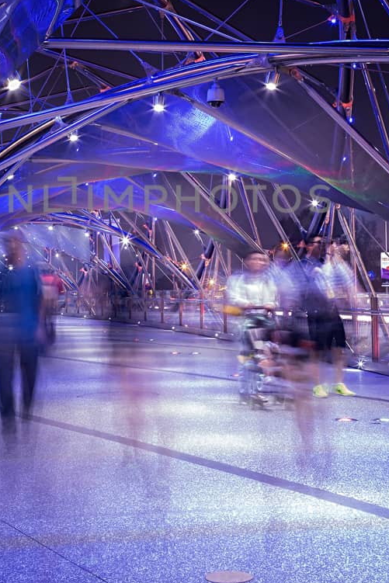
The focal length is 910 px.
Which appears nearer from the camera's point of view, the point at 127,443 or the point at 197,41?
the point at 127,443

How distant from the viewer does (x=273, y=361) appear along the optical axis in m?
12.7

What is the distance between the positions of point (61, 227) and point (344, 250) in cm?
5586

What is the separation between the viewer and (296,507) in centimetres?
658

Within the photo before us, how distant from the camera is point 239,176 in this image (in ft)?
122

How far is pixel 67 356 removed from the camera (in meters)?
23.0

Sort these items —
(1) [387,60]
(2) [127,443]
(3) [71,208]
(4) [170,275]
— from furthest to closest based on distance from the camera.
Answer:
1. (4) [170,275]
2. (3) [71,208]
3. (1) [387,60]
4. (2) [127,443]

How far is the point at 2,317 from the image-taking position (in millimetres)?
10713

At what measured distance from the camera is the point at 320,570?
201 inches

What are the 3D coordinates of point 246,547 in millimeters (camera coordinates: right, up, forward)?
(298, -1481, 5541)

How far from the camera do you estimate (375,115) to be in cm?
2347

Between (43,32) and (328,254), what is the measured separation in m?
5.68

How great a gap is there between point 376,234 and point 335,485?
30.0 meters

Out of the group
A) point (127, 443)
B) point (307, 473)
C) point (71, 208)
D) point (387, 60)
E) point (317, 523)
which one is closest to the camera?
point (317, 523)

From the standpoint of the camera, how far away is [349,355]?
63.1 feet

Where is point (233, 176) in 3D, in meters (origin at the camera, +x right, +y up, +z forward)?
(1.56, 4.64, 36.68)

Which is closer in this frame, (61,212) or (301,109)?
(301,109)

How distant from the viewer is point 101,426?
34.7 ft

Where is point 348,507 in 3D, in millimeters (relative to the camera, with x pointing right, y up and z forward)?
(1058, -1479, 6586)

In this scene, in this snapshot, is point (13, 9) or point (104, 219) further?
point (104, 219)

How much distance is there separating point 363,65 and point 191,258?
3249 centimetres

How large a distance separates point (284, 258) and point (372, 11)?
9.26 metres

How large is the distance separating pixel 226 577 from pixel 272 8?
56.5 ft
